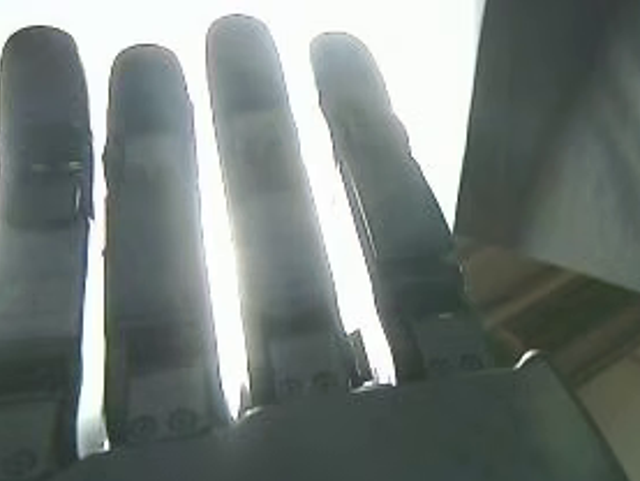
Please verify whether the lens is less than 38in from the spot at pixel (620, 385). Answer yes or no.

no

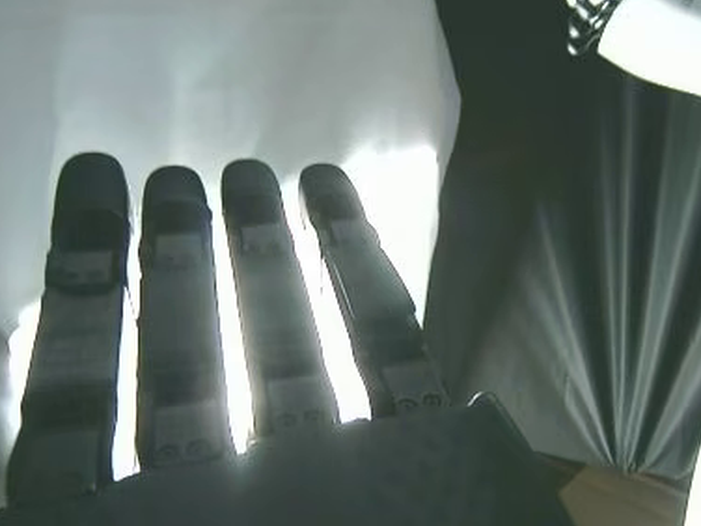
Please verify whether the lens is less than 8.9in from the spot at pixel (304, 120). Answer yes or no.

no

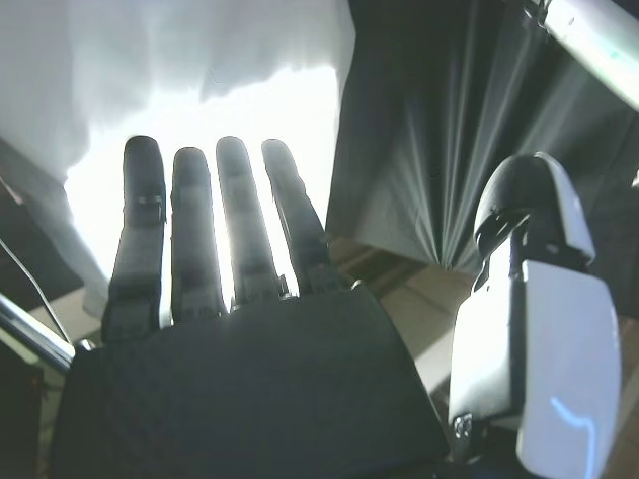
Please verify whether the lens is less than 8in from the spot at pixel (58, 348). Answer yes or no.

no

